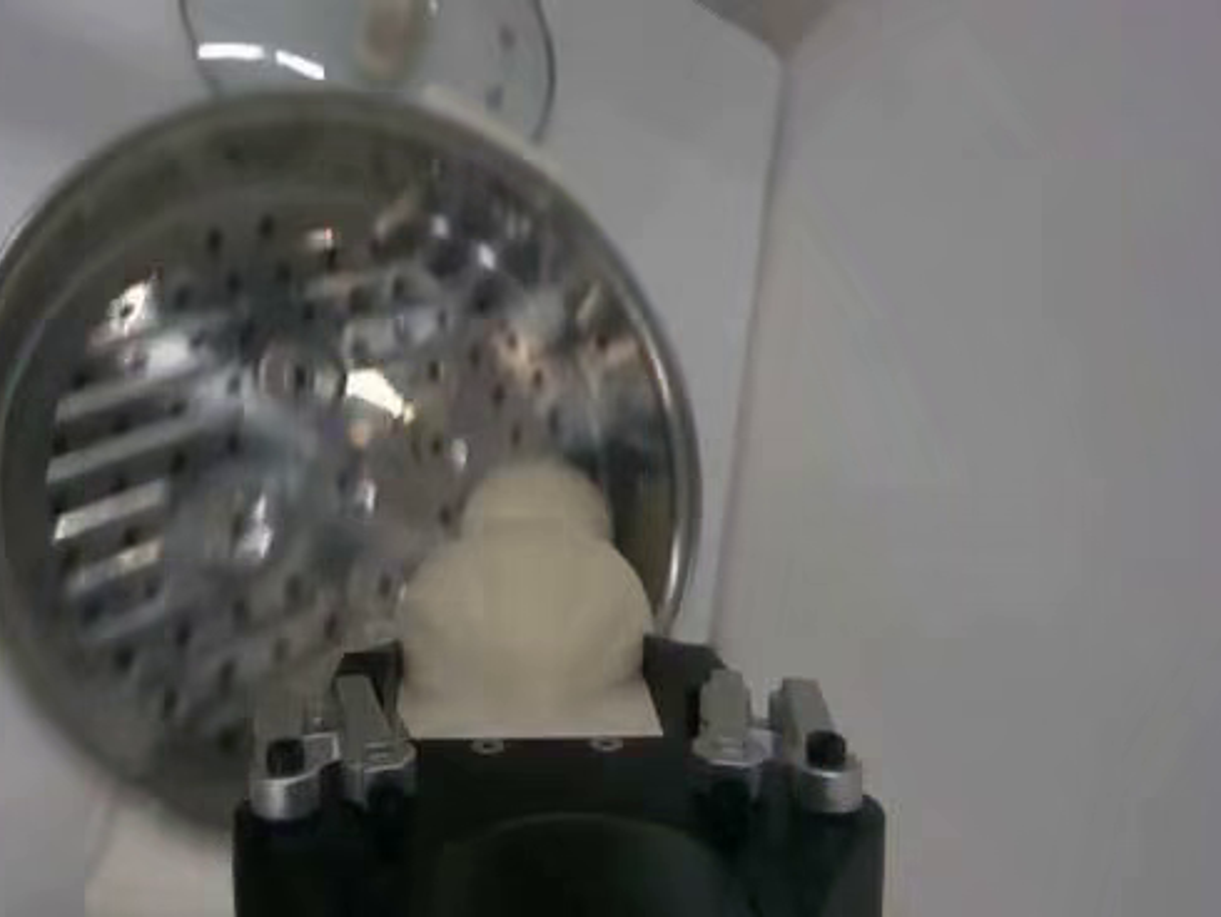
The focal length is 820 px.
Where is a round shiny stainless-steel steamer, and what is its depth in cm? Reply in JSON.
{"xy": [315, 312], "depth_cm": 39.0}
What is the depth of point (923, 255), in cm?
56.3
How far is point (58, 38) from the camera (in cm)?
51.9
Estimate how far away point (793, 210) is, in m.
0.709
